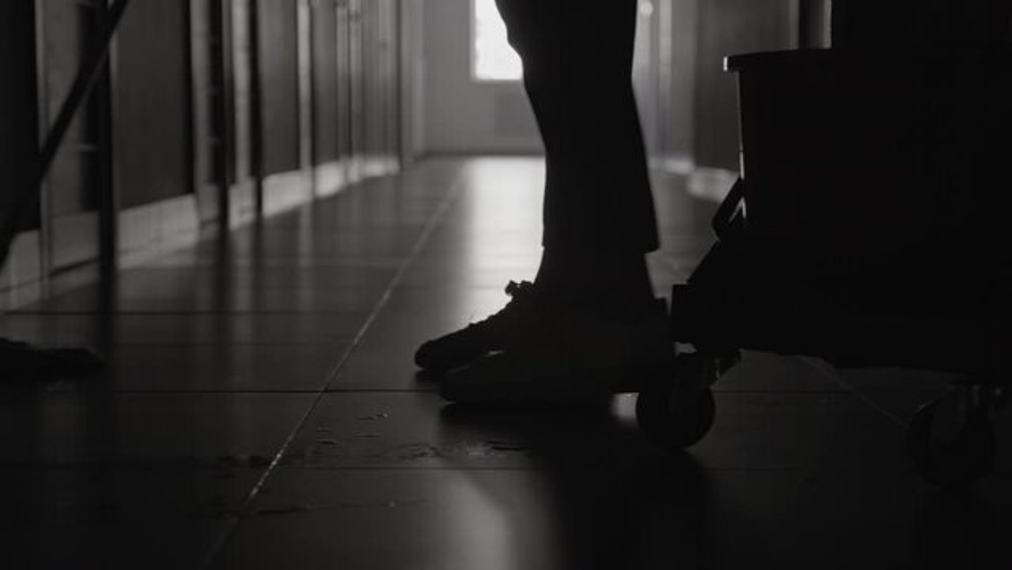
The trolley wheel seen at <678, 406> and the surface at <871, 326> are 0.27 m apart.
The trolley wheel seen at <678, 406> has a depth from the camera of 2.17 m.
The sneaker seen at <569, 361> has a depth from the camera of 2.39 m.
The depth of the surface at <981, 235> is 1.94 m.
The 3D distance between the sneaker seen at <569, 361> and the surface at <954, 474> comes to 0.52 m.
